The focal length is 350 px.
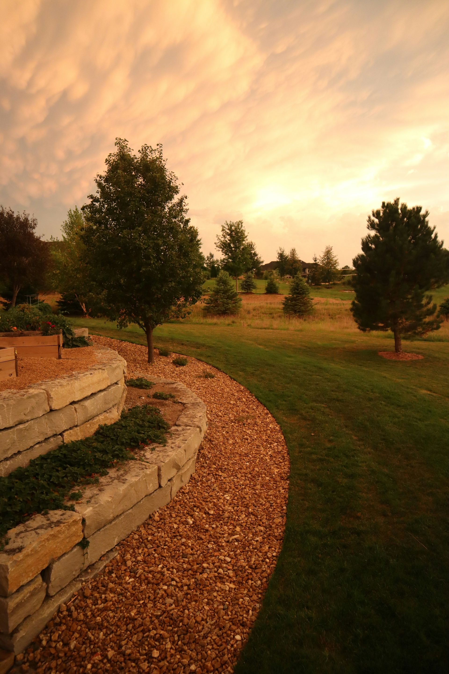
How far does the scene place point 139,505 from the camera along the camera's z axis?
4332 millimetres

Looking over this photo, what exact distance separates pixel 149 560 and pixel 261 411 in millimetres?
5077

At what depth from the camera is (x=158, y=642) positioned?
10.3ft

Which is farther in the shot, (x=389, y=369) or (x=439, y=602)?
(x=389, y=369)

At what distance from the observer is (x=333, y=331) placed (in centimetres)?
2219

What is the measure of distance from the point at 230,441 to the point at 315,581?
3.32 m

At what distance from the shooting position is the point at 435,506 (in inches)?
205

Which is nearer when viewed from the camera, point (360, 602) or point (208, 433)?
point (360, 602)

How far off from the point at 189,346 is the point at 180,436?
8948 millimetres

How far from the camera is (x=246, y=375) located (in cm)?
1126

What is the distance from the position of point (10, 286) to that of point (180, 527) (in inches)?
1007

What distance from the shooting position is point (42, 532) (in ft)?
10.5

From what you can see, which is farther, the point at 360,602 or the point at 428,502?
the point at 428,502

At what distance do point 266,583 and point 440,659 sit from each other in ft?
5.41

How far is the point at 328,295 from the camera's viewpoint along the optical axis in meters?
51.1

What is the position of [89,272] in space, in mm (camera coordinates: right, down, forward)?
(-4051, -1929, 10422)

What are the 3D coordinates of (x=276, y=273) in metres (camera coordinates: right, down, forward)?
(10.43, -12.78, 70.06)

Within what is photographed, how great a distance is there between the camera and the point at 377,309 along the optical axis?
1414 centimetres

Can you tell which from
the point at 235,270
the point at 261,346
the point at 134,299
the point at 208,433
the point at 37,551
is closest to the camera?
the point at 37,551

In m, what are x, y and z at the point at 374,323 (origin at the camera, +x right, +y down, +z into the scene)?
(6.33, -0.57, 14.70)

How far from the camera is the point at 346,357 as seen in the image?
14805mm

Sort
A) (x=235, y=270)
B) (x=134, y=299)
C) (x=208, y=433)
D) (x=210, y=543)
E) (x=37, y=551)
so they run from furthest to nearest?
(x=235, y=270) > (x=134, y=299) > (x=208, y=433) > (x=210, y=543) > (x=37, y=551)

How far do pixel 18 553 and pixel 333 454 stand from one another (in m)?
5.37
